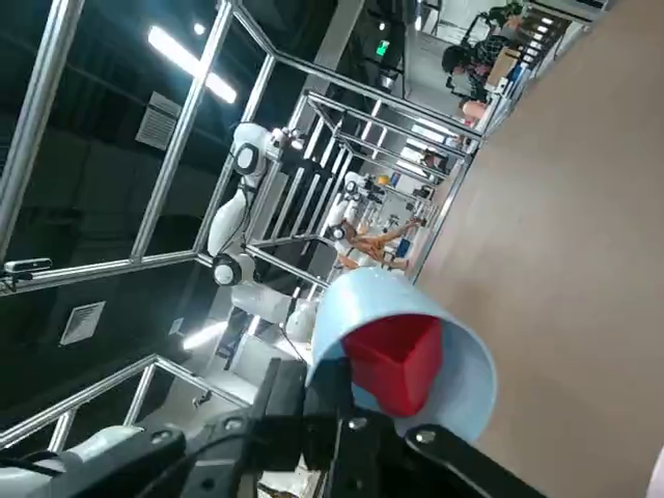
I want to know how far the spot at (541,79) is from the camera. Roughly is fine. Tell me briefly.
The distance from the camera to the spot at (541,79) is 1.1 m.
is the camera less than 1.4 m away from the spot at (27,67)
Return a boolean.
false
Is the spot at (306,42) more distant from the camera than 4 m? Return a boolean.
true
What is the depth separation between the spot at (489,430) and the spot at (51,219), the farther of the two? Roughly is fine. Tell me briefly.
The range offset of the spot at (51,219) beyond the spot at (489,430) is 2.8 m.
Distance of the spot at (128,35) from camera < 2 m? Return a boolean.
false
What's the depth to the spot at (621,99)? Roughly is fine. Tell me briefly.
From where the picture was taken, the spot at (621,99) is about 0.5 m away.
